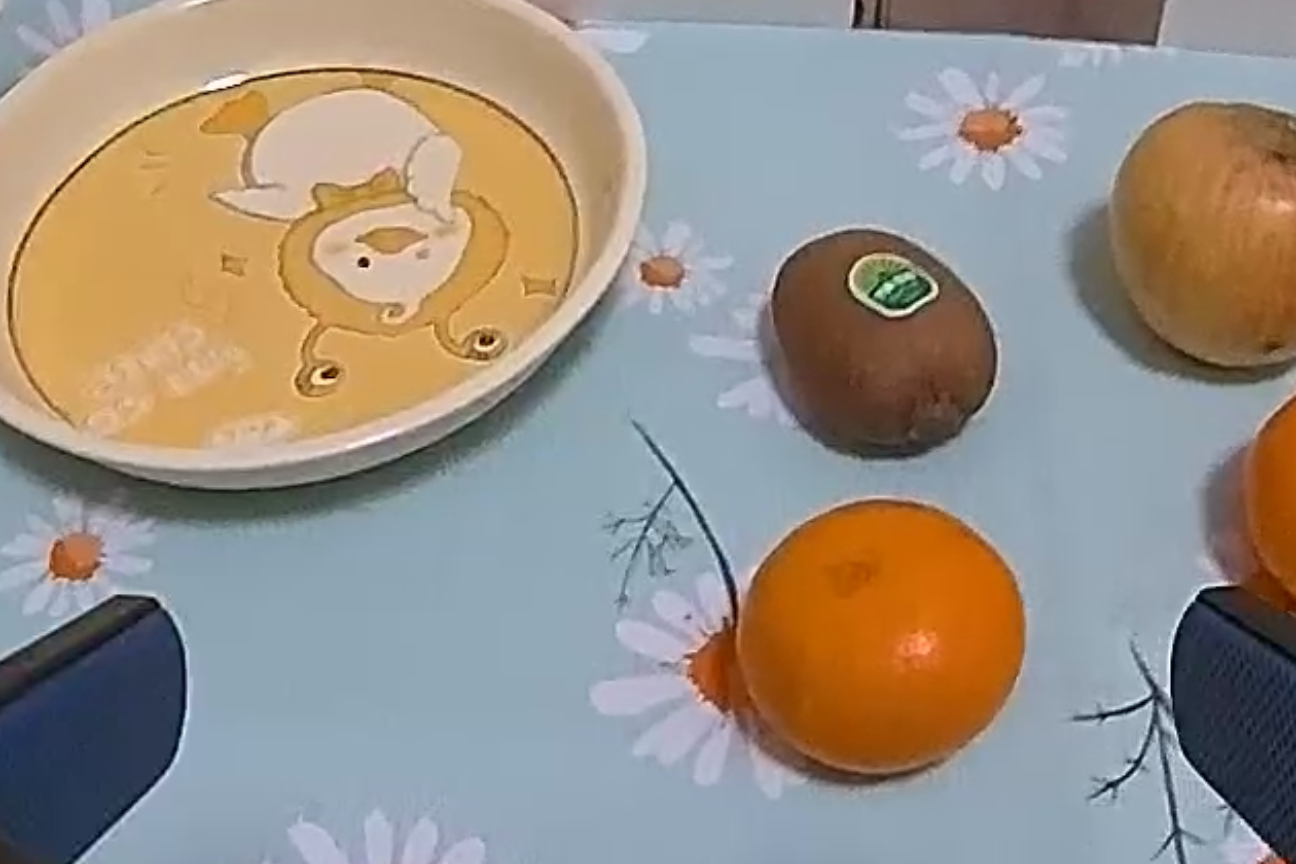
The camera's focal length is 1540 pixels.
Q: For the cream cartoon-printed plate at pixel x=268, y=231 to end up horizontally centred in the image, which way sideways does it need to move?
A: right
Q: I'm curious, is the kiwi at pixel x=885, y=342 wider than 81 millimeters?
A: nope
Q: The kiwi doesn't move. Which way, right or left, does the cream cartoon-printed plate at pixel x=268, y=231 need to travel in the image to reach it?
A: right
